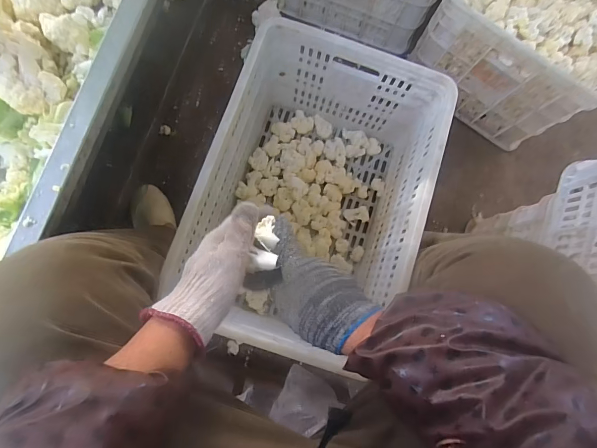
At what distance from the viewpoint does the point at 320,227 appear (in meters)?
0.776

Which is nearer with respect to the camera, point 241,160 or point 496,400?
point 496,400

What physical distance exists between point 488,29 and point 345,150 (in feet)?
1.114

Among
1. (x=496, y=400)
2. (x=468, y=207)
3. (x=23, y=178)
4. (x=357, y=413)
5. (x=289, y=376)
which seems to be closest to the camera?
(x=496, y=400)

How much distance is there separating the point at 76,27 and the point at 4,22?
0.073m

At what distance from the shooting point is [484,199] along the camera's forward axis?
85.8 cm

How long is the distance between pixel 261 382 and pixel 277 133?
0.536 metres

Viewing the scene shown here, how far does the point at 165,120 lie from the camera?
33.93 inches

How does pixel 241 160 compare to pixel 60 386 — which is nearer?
pixel 60 386

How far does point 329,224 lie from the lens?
78.7 centimetres

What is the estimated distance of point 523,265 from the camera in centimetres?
34.1

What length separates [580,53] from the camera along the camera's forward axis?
667mm

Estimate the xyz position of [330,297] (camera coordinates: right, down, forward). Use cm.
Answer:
(3.1, 7.0, 34.4)

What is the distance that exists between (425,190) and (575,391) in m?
0.361

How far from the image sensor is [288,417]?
0.499 meters

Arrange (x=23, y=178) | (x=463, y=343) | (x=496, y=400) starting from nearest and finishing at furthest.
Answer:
(x=496, y=400) < (x=463, y=343) < (x=23, y=178)

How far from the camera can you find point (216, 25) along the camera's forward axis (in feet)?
2.743

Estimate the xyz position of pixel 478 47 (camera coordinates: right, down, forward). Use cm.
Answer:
(34.1, -33.5, 68.0)

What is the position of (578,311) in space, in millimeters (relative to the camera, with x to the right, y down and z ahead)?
(246, 77, 316)

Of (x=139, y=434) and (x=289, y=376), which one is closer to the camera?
(x=139, y=434)

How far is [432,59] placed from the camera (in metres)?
0.752

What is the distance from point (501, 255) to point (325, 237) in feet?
1.429

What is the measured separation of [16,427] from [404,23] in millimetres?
912
